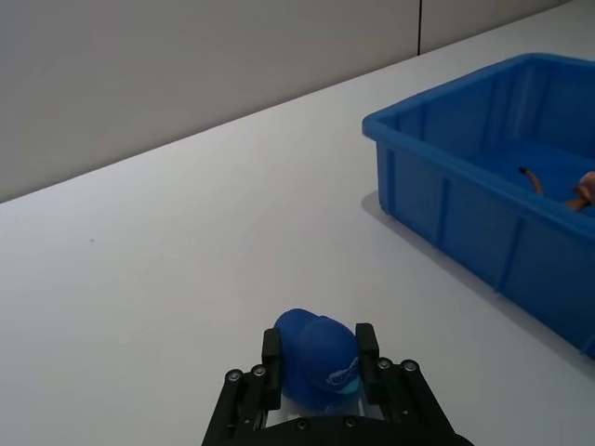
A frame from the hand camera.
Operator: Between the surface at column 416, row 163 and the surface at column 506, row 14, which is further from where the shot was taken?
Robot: the surface at column 506, row 14
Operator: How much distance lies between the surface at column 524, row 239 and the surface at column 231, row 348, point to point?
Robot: 16.0 centimeters
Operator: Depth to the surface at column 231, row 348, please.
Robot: 20.4 centimeters
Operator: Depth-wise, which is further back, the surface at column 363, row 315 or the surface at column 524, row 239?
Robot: the surface at column 363, row 315
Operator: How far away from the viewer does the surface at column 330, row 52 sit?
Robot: 49.2 centimeters
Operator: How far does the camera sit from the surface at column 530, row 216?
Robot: 15.6 centimeters
